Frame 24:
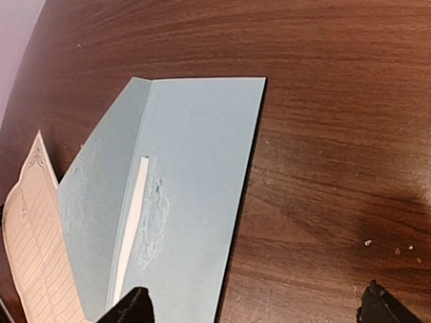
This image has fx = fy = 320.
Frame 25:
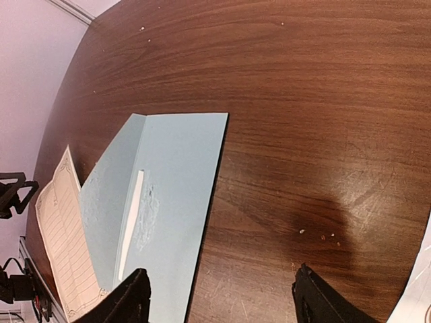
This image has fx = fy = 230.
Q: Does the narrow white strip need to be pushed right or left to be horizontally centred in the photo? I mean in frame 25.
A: Right
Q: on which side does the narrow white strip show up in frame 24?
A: Left
